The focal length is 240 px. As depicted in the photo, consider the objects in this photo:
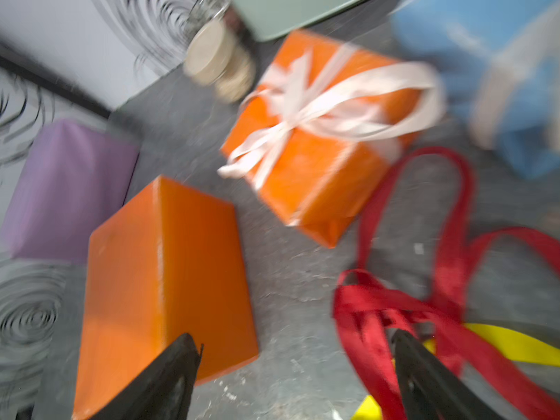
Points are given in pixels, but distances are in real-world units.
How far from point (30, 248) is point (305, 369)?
1.598 ft

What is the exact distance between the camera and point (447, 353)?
160 millimetres

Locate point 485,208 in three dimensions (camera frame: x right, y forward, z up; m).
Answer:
(0.158, 0.171, 0.001)

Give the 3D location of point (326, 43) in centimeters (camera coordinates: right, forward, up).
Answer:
(3.9, 19.1, 12.8)

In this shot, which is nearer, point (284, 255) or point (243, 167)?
point (243, 167)

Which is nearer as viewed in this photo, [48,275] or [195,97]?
[195,97]

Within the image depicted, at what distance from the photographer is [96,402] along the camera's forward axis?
208 mm

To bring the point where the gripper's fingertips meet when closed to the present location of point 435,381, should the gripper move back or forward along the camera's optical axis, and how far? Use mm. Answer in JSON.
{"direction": "back", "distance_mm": 29}

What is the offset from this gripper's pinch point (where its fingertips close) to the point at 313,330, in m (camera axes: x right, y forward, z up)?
(0.027, 0.132, -0.059)

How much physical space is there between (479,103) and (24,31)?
2.874 feet

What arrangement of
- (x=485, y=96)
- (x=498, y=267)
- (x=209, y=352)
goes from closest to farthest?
(x=485, y=96)
(x=498, y=267)
(x=209, y=352)

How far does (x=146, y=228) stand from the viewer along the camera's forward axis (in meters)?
0.233

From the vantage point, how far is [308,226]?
0.185 m

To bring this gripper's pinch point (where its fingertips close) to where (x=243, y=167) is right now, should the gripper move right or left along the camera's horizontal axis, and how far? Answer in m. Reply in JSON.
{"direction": "left", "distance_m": 0.039}

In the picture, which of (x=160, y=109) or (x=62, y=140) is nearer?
(x=62, y=140)

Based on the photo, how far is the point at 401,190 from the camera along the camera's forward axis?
20.9cm

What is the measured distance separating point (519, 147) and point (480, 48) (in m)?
0.064

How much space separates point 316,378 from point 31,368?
0.760 metres

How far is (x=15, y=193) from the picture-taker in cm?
49.1

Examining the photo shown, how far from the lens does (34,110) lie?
2.105ft

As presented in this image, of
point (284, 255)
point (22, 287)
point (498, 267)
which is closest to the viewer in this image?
point (498, 267)

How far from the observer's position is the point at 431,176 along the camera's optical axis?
0.197 m

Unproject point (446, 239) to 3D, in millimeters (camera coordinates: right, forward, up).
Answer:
(130, 175, -22)

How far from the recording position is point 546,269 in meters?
0.145

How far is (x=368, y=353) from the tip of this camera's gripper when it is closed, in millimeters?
129

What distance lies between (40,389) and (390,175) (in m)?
0.806

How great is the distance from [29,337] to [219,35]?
77.4 cm
